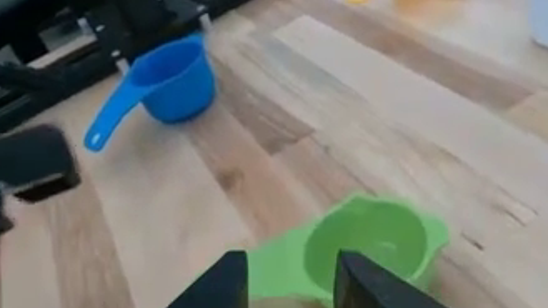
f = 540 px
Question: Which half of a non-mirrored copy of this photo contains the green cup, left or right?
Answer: Right.

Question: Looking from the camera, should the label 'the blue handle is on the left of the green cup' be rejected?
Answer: No.

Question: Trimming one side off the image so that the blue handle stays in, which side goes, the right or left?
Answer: Right.

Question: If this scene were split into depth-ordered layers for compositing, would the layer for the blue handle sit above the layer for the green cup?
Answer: No.

